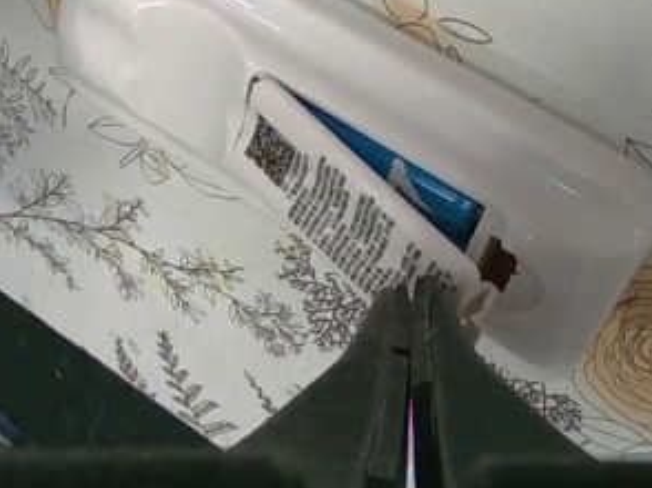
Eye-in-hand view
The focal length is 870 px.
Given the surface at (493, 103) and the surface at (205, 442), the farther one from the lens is the surface at (205, 442).
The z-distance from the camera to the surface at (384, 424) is 9cm.
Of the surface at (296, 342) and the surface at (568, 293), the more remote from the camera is the surface at (296, 342).
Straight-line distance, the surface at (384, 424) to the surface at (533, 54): 9cm.
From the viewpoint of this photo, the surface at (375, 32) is 16cm away.
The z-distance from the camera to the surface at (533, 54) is 15cm.
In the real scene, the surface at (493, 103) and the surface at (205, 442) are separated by 16cm, point to point.
